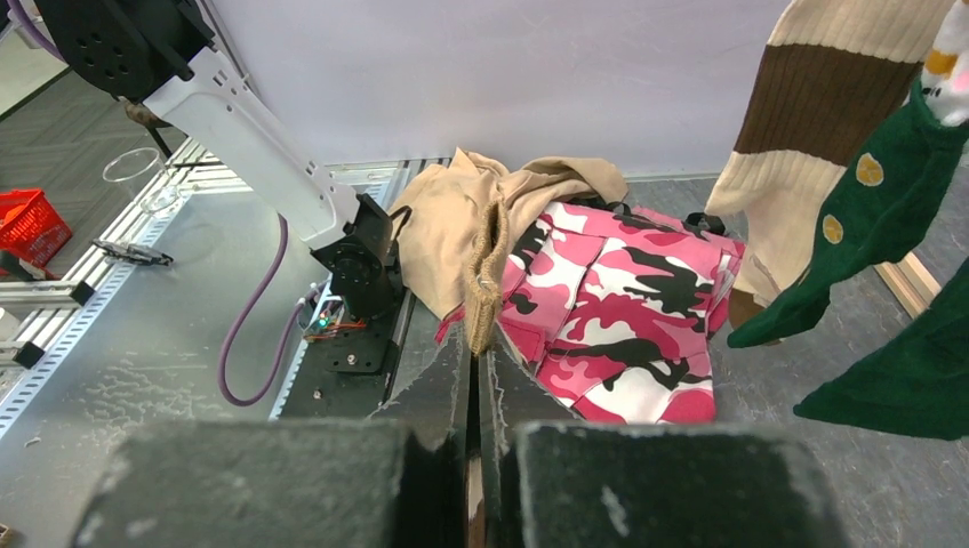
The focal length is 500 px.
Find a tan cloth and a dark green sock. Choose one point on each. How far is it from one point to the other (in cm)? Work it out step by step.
Tan cloth: at (449, 194), depth ≈ 65.8 cm
Dark green sock: at (879, 208), depth ≈ 22.1 cm
Offset across the image ≈ 23.5 cm
Depth offset = 65.8 - 22.1 = 43.7 cm
Total distance = √(offset across the image² + depth offset²) = √(23.5² + 43.7²) = 49.6 cm
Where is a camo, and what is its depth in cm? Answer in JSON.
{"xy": [617, 280], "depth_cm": 54.5}
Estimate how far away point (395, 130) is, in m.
0.800
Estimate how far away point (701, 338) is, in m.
0.508
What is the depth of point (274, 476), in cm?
3.2
